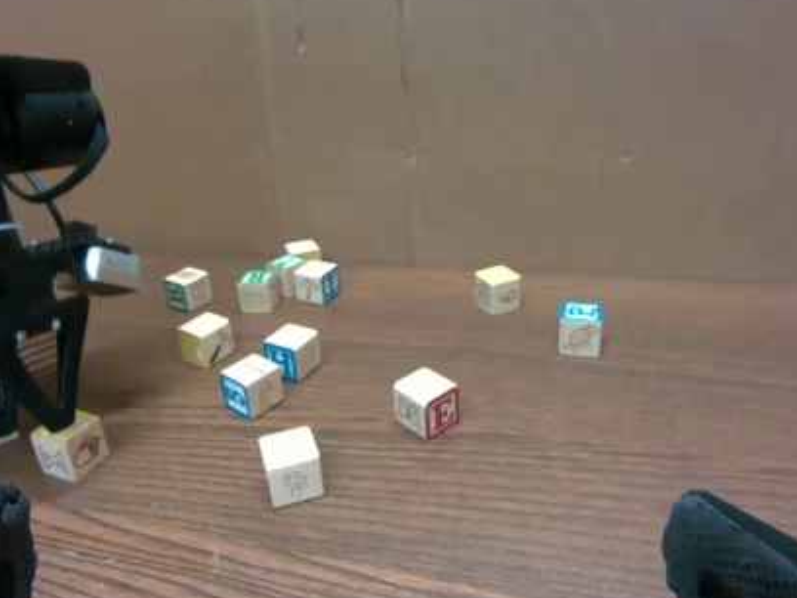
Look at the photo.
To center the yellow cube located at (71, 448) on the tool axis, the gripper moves 18 centimeters to the left and 18 centimeters down.
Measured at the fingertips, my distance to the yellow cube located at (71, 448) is 35 centimeters.
